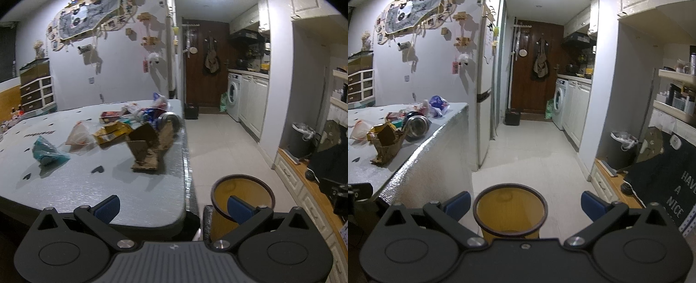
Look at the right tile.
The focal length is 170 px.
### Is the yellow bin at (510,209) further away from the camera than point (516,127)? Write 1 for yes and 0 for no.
0

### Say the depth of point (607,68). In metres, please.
approximately 1.245 metres

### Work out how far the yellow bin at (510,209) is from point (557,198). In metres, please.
approximately 0.749 metres

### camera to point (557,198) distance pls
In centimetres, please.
approximately 131.5 centimetres

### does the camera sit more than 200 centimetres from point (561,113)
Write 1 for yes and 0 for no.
1

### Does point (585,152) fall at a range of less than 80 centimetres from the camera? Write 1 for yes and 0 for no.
0

